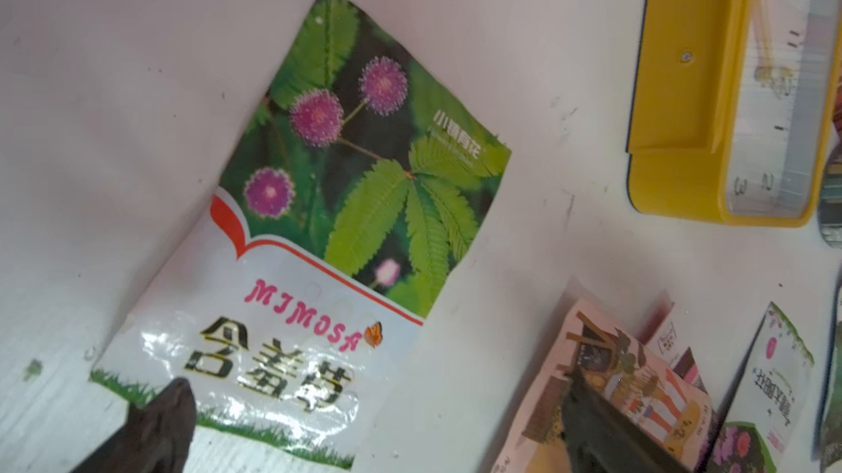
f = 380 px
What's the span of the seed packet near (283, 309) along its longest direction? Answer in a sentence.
Measured along its longest side, the seed packet near (283, 309) is about 5.9 in.
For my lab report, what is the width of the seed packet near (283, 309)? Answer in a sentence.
To fit around the seed packet near (283, 309), the fingers should spread 3.9 in.
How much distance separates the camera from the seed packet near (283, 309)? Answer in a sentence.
The depth of the seed packet near (283, 309) is 5.5 in.
